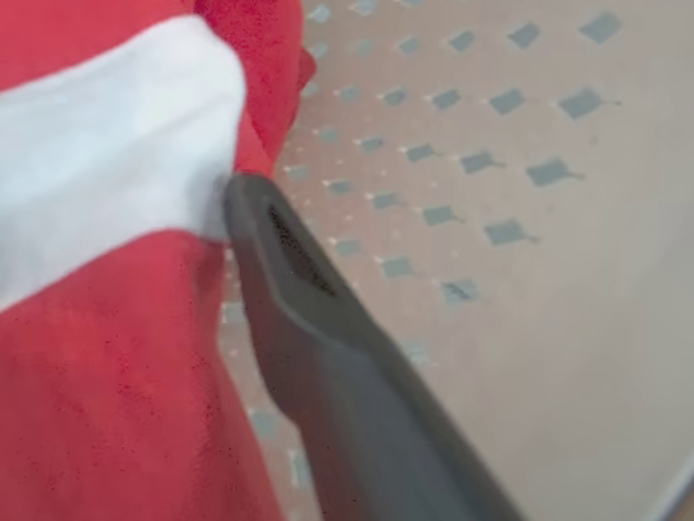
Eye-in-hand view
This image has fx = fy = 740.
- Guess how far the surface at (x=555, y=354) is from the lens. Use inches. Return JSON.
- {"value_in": 4.4}
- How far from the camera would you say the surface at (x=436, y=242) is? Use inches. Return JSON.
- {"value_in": 5.3}
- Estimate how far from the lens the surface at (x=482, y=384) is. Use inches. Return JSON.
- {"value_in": 4.5}
